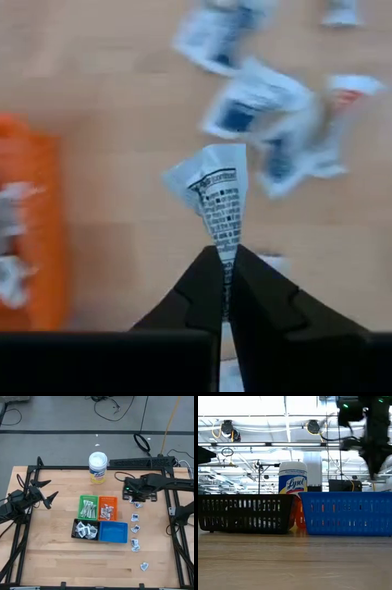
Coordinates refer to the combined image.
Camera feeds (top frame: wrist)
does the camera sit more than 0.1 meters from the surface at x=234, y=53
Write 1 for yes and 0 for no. 1
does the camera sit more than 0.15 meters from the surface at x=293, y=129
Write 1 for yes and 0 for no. 1
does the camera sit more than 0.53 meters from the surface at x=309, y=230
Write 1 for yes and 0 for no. 0
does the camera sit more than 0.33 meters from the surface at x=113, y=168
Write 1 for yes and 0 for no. 0
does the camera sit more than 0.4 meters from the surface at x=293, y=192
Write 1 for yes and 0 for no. 0
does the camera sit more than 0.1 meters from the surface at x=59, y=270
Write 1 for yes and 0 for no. 1
